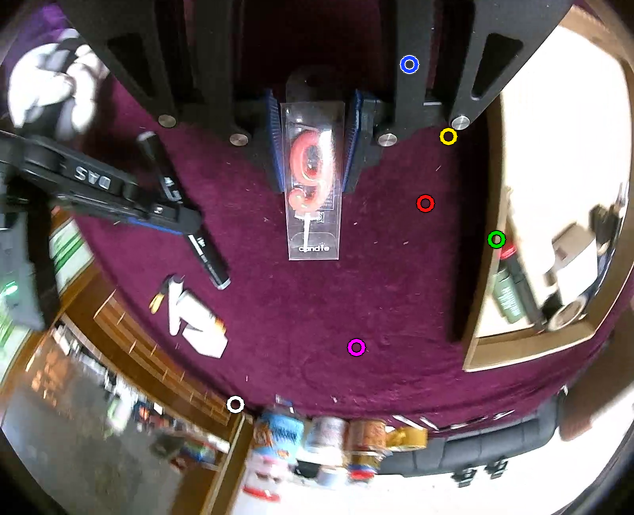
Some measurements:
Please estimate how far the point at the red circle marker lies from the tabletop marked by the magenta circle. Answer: 177 millimeters.
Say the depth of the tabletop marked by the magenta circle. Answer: 251 millimeters.
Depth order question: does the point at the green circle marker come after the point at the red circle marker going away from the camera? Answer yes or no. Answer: No.
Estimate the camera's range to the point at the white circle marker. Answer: 437 millimeters.
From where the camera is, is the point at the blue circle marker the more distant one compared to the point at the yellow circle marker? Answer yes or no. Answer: No.
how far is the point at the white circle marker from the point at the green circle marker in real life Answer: 556 millimeters.
